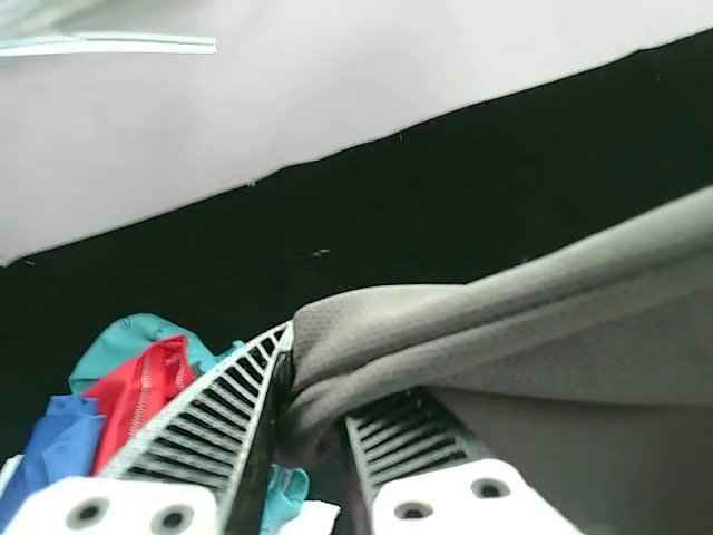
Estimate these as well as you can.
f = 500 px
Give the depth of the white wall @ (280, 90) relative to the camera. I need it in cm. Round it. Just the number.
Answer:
47
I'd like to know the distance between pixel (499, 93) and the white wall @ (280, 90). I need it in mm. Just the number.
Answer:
204
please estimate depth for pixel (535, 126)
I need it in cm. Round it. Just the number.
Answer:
46
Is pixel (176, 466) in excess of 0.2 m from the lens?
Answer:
no
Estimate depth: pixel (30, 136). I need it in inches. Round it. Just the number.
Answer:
19
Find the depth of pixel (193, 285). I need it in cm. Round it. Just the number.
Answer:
46
